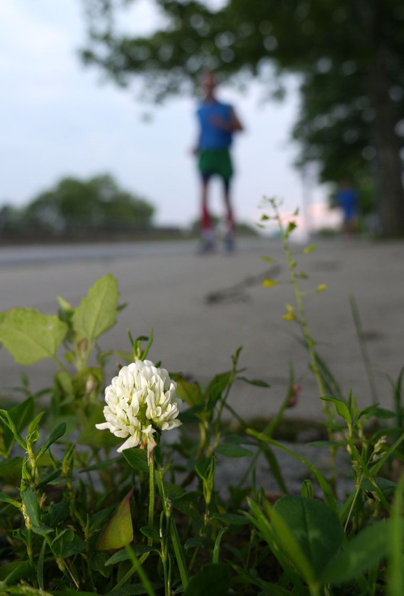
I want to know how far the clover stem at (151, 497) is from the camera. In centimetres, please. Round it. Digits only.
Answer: 18
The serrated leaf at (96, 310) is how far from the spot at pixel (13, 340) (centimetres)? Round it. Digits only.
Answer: 3
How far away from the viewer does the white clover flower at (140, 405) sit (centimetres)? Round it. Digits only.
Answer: 18
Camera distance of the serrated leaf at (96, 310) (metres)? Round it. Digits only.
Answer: 0.24
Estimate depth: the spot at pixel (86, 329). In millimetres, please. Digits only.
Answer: 244
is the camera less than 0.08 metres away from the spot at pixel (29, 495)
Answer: No.
